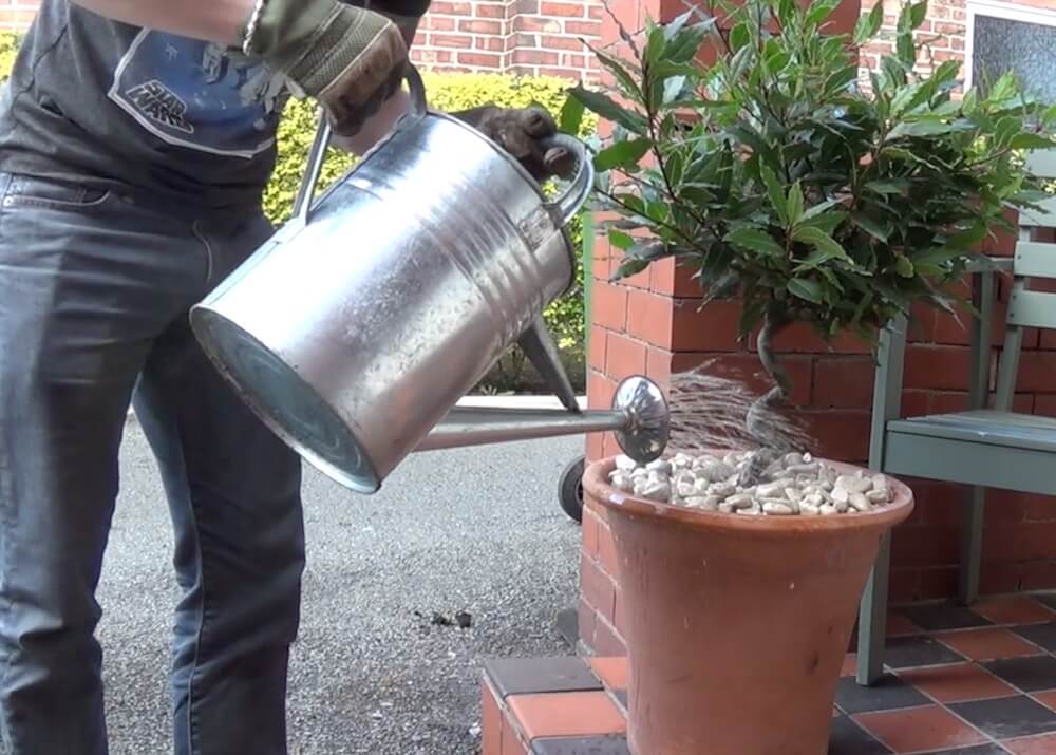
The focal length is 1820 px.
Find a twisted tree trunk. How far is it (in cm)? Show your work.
Location: (767, 403)
Opposite edges: (756, 484), (777, 308)
Apparent span = √((777 − 756)² + (484 − 308)²) = 177 px
Actual span ≈ 20.0 cm
Distance from the camera = focal length × actual span / apparent span = 1820 × 20.0 / 177 = 205.6 cm
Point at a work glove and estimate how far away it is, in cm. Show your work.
Location: (523, 137)
Opposite edges: (463, 110), (573, 167)
Apparent span = √((573 − 463)² + (167 − 110)²) = 124 px
Actual span ≈ 11.6 cm
Distance from the camera = focal length × actual span / apparent span = 1820 × 11.6 / 124 = 170.3 cm
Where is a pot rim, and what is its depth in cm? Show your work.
Location: (738, 521)
Opposite edges: (586, 492), (906, 514)
Apparent span = √((906 − 586)² + (514 − 492)²) = 321 px
Actual span ≈ 32.7 cm
Distance from the camera = focal length × actual span / apparent span = 1820 × 32.7 / 321 = 185.4 cm
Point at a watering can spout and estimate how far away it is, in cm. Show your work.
Location: (533, 425)
Opposite edges: (417, 446), (668, 416)
Apparent span = √((668 − 417)² + (446 − 416)²) = 253 px
Actual span ≈ 23.9 cm
Distance from the camera = focal length × actual span / apparent span = 1820 × 23.9 / 253 = 171.9 cm
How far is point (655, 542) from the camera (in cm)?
189.1
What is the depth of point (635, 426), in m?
1.810
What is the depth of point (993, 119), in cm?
184.8
